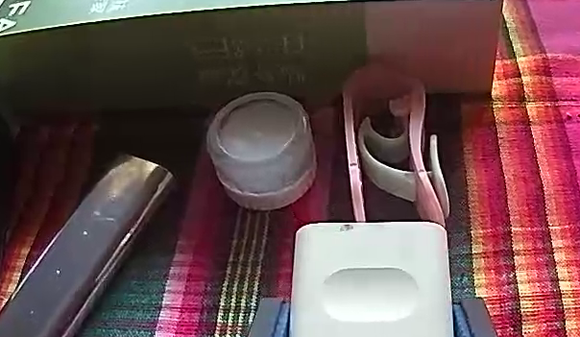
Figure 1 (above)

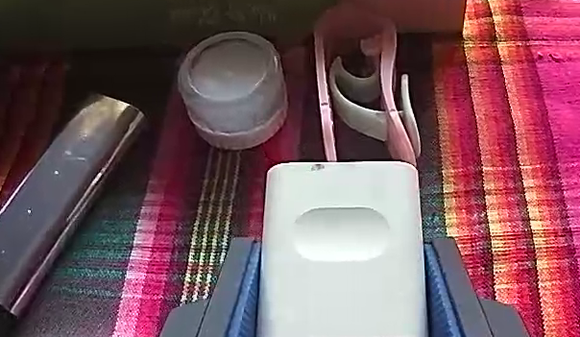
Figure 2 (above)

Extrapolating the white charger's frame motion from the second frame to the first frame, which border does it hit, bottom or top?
bottom

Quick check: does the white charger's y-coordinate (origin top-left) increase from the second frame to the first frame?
yes

